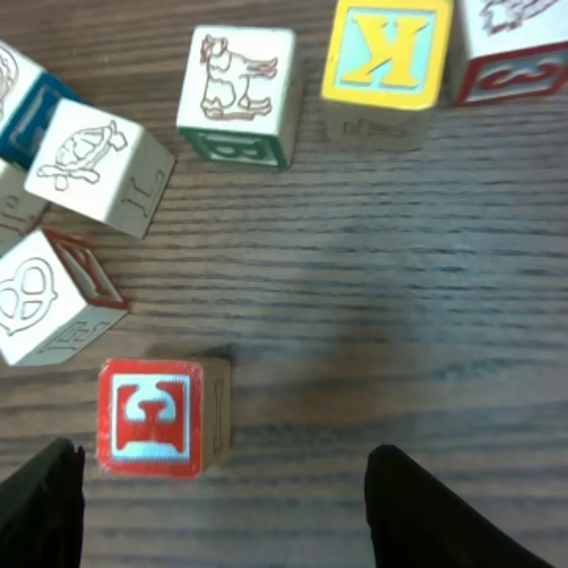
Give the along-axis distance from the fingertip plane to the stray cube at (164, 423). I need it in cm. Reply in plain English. Approximately 3.4 centimetres.
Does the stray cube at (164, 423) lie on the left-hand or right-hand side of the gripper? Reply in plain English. I'd say left.
